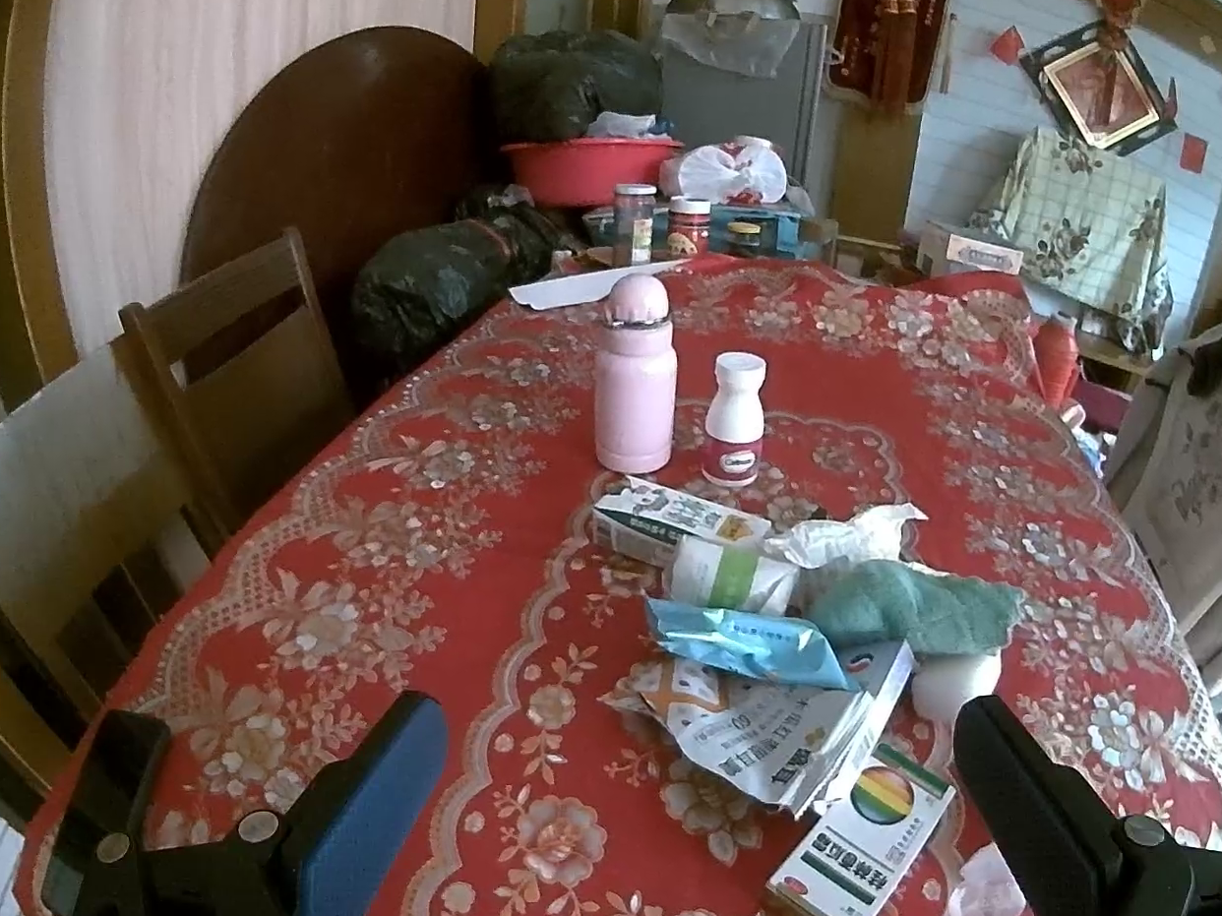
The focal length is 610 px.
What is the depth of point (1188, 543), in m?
0.805
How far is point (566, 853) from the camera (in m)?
0.267
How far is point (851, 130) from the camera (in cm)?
220.1
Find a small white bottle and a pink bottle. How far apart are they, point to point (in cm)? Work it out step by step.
Small white bottle: at (734, 427), depth ≈ 48.5 cm
Pink bottle: at (636, 361), depth ≈ 45.9 cm
Offset across the image ≈ 9.1 cm
Depth offset = 48.5 - 45.9 = 2.6 cm
Straight-line distance = √(offset across the image² + depth offset²) = √(9.1² + 2.6²) = 9.5 cm
